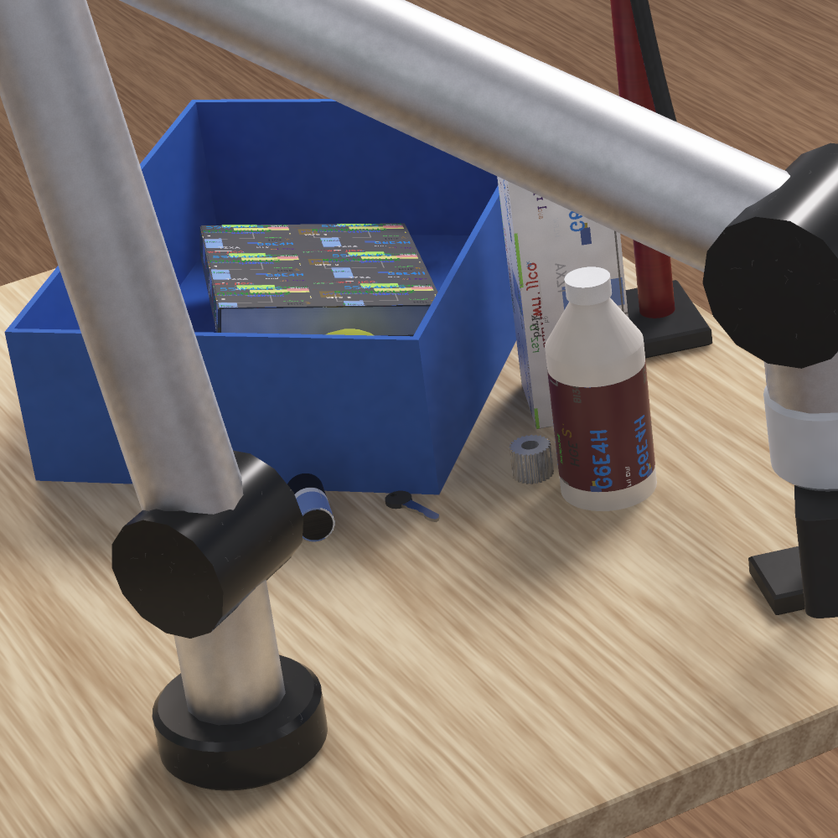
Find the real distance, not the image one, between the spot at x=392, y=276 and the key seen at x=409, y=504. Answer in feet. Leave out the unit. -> 0.8
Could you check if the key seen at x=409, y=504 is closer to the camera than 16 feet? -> Yes.
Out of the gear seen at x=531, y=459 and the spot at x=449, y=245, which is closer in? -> gear seen at x=531, y=459
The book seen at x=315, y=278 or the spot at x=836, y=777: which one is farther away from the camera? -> spot at x=836, y=777
